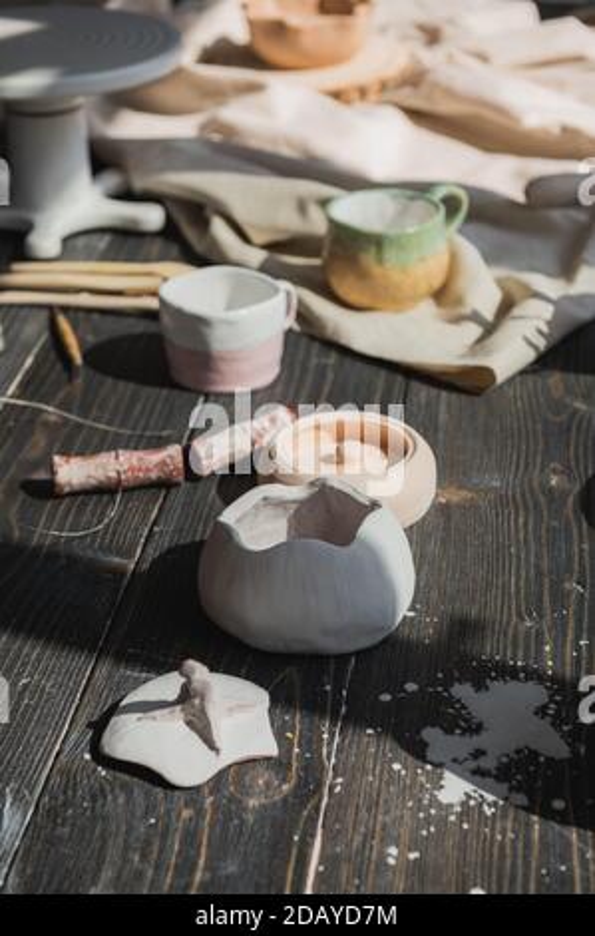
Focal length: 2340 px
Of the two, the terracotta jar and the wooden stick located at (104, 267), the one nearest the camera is the terracotta jar.
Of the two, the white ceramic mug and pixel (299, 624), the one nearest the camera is pixel (299, 624).
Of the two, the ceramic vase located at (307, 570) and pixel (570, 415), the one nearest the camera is the ceramic vase located at (307, 570).
